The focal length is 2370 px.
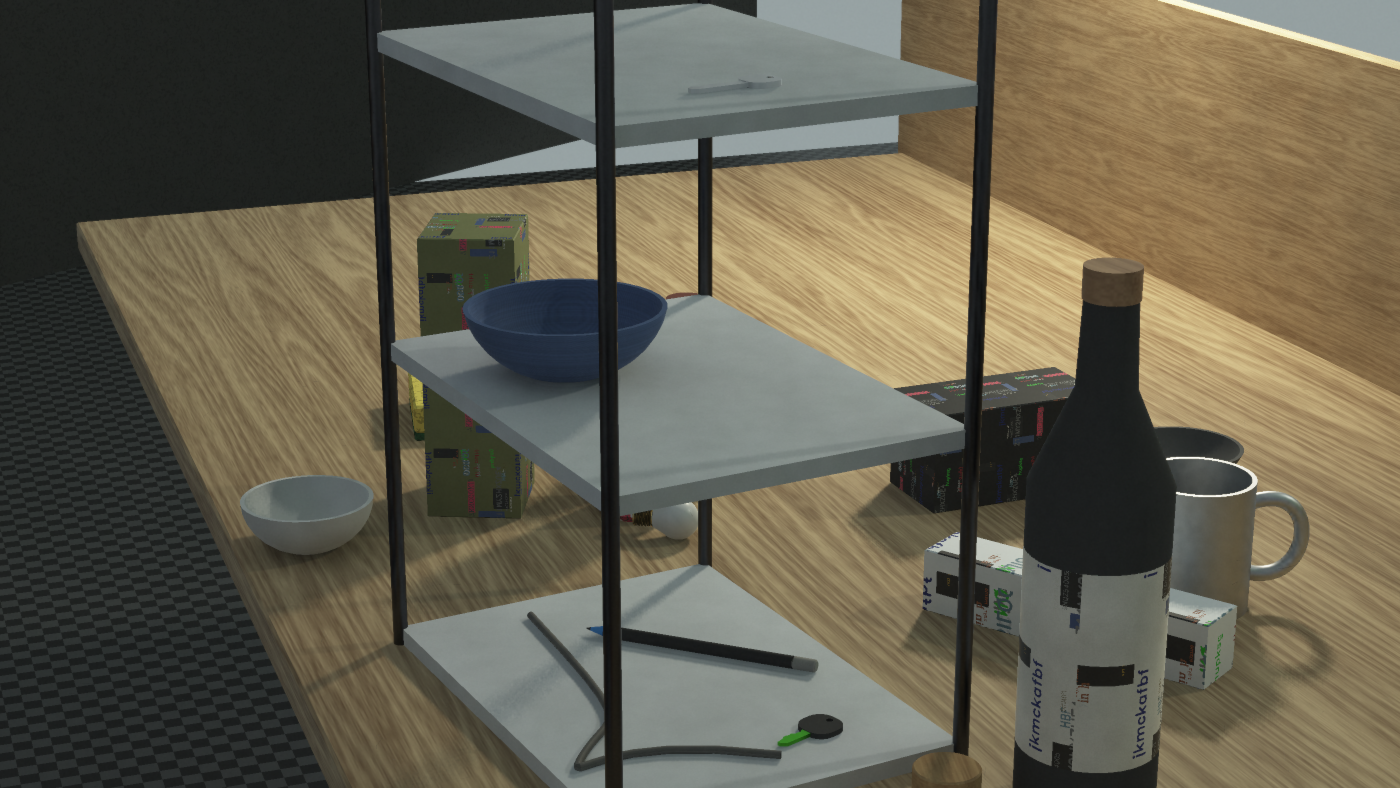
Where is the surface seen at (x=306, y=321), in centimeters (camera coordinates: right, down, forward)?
(-35.4, -6.5, 213.5)

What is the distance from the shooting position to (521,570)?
1.58 meters

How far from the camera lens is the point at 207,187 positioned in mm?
5584

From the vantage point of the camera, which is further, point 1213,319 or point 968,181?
point 968,181

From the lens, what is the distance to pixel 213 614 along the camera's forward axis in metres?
3.50

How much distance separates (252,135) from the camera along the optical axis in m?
5.66

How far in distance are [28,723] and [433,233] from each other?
177.9 cm

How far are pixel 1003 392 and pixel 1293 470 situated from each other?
238mm

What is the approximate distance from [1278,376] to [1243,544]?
0.52m

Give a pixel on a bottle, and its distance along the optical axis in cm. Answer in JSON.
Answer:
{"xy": [1096, 564], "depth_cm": 118.9}

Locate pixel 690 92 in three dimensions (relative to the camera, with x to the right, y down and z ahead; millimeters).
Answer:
(-5, -150, 1182)

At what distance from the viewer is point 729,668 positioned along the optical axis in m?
1.42

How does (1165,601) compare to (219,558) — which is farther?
(219,558)

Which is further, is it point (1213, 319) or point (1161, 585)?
point (1213, 319)

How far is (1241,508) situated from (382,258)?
553mm

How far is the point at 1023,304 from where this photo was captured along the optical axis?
2.19 meters

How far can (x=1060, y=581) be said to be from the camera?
1.20 metres

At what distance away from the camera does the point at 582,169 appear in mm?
6250
